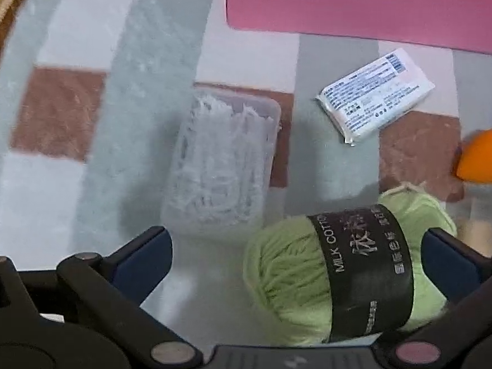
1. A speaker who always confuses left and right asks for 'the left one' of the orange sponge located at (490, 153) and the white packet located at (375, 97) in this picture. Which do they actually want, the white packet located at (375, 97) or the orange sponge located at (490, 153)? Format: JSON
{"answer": "the orange sponge"}
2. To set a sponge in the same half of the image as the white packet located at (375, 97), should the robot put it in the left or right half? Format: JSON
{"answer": "right"}
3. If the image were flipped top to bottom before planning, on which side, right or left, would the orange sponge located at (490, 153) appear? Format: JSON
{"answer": "right"}
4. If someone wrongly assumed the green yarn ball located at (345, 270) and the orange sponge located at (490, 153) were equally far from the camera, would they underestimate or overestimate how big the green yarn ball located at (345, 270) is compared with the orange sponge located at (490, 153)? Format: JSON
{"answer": "overestimate"}
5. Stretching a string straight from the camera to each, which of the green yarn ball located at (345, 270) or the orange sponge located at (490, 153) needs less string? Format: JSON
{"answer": "the green yarn ball"}
